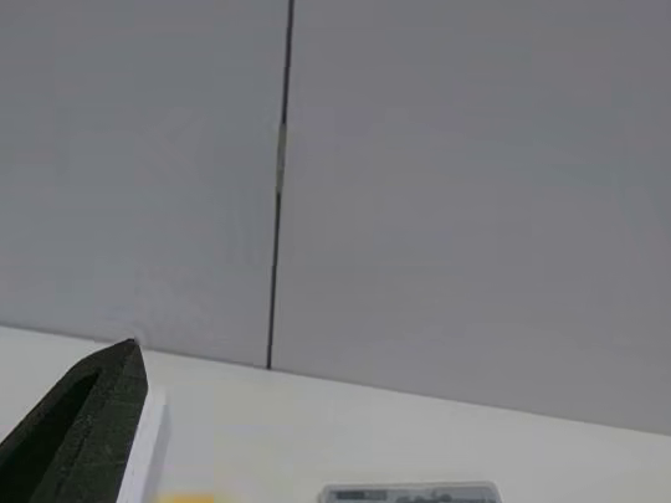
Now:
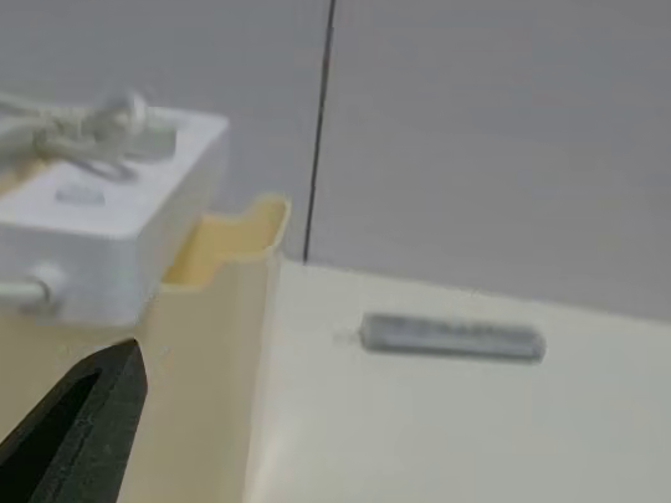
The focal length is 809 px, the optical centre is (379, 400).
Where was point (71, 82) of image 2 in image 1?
[9, 205]
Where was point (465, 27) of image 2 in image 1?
[430, 172]
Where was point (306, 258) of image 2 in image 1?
[269, 367]
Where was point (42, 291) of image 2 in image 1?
out of view
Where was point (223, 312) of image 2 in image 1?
out of view
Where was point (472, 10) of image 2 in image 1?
[438, 156]
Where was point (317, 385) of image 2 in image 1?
out of view
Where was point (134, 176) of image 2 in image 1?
out of view
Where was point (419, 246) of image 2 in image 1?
[385, 361]
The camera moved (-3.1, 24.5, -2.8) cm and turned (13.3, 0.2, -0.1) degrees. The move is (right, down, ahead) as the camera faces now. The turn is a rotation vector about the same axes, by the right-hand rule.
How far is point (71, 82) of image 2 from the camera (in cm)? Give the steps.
Same point in image 1: (9, 205)
Lens distortion: small
Corrected for the turn = (9, 205) rotated by (-13.3, -0.2, 0.1) degrees = (16, 396)
Shift in y = 396 - 82 = 314 px
Pixels from centre = 396 - 400 = -4 px
Depth = (focal length * move down - pixels from centre * move ahead) / shift = (809 * 24.5 - (-4) * (-2.8)) / 314 = (19820.5 - 11.2) / 314 = 19809.3 / 314 = 63.1 cm
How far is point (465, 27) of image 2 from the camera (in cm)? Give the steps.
Same point in image 1: (430, 172)
Lens distortion: small
Corrected for the turn = (430, 172) rotated by (-13.3, -0.2, 0.1) degrees = (426, 366)
Shift in y = 366 - 27 = 339 px
Pixels from centre = 366 - 400 = -34 px
Depth = (focal length * move down - pixels from centre * move ahead) / shift = (809 * 24.5 - (-34) * (-2.8)) / 339 = (19820.5 - 95.2) / 339 = 19725.3 / 339 = 58.2 cm
